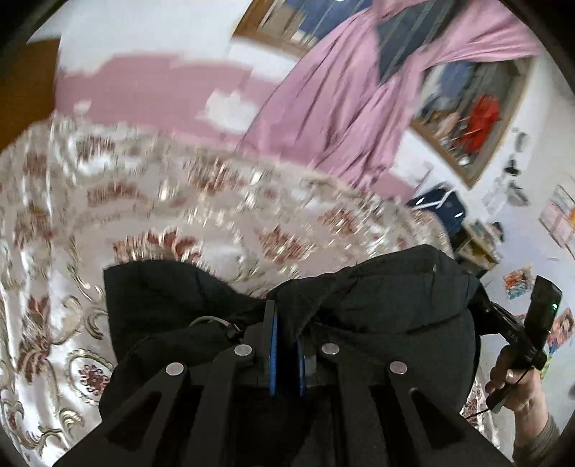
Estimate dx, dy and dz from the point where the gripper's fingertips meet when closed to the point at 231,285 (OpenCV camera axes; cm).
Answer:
(-8.3, 2.0, 21.3)

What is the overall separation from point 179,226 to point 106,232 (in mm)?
134

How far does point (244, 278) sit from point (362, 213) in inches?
27.21

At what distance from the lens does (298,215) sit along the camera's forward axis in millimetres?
680

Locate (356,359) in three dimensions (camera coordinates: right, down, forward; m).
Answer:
(0.027, 0.041, 0.073)

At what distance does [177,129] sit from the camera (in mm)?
766

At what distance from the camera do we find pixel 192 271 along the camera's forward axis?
0.709ft

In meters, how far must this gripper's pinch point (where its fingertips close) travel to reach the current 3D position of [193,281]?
0.124

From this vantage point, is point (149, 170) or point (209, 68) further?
point (209, 68)

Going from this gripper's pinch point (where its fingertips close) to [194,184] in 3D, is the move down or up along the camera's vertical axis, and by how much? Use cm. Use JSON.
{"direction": "up", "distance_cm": 21.5}

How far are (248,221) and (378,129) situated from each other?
2.526 feet

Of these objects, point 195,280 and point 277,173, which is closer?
point 195,280

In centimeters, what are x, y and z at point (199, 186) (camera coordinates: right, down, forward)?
(-23.1, -17.3, 55.6)

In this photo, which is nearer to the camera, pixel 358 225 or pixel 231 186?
pixel 231 186

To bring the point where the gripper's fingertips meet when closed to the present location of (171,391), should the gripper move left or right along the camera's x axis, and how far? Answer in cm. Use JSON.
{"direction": "left", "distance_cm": 3.6}

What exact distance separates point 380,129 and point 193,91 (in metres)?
0.824

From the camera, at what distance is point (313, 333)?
93mm

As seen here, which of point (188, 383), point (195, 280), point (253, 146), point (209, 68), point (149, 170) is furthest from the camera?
point (253, 146)

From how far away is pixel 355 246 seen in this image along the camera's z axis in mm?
654

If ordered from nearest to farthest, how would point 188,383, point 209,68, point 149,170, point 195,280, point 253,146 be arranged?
point 188,383 → point 195,280 → point 149,170 → point 209,68 → point 253,146

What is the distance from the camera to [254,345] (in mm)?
83

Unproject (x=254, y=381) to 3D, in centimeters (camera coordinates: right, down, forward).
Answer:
(-1.0, 4.5, 6.6)

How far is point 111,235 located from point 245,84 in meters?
0.774

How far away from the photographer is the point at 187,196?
0.500m

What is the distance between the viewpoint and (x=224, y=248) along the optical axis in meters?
0.385

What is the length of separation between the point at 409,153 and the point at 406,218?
0.370 metres

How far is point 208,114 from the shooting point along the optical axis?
758 mm
